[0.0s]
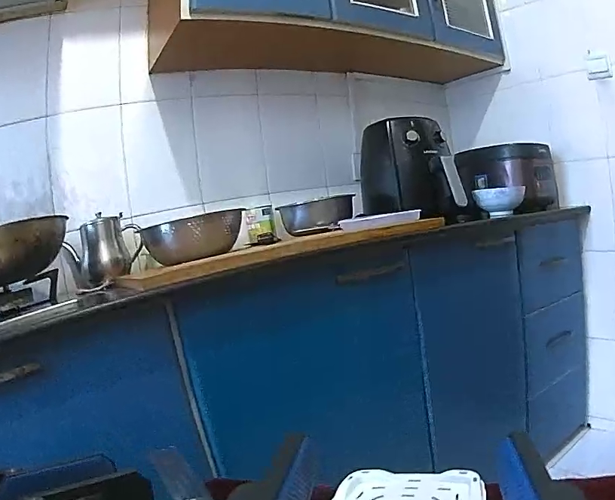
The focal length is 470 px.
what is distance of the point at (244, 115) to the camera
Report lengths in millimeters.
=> The point at (244, 115) sits about 1283 millimetres away.
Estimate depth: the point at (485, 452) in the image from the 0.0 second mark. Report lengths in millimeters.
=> Maybe 1022 millimetres.
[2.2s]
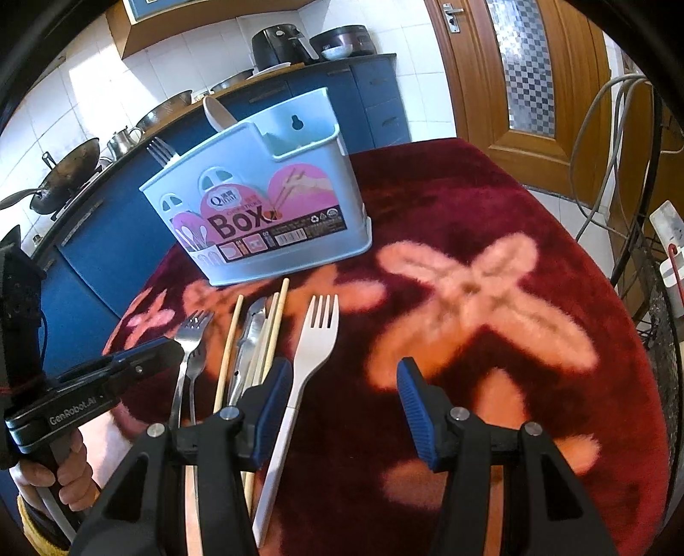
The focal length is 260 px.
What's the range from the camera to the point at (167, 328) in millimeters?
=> It's about 238 millimetres away.
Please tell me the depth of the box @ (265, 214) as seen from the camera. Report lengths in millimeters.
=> I'd say 198 millimetres.
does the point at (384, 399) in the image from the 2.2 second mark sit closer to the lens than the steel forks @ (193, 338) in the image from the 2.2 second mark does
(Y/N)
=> Y.
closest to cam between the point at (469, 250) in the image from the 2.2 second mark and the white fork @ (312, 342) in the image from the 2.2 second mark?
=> The white fork @ (312, 342) in the image from the 2.2 second mark is nearer.
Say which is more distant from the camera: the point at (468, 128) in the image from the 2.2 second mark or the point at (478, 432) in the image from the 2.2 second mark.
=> Looks like the point at (468, 128) in the image from the 2.2 second mark.
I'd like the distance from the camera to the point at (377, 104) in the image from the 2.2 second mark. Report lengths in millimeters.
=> 1022 millimetres.
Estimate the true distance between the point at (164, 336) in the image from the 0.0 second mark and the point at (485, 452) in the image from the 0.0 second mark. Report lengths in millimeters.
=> Around 847 millimetres, point to point.
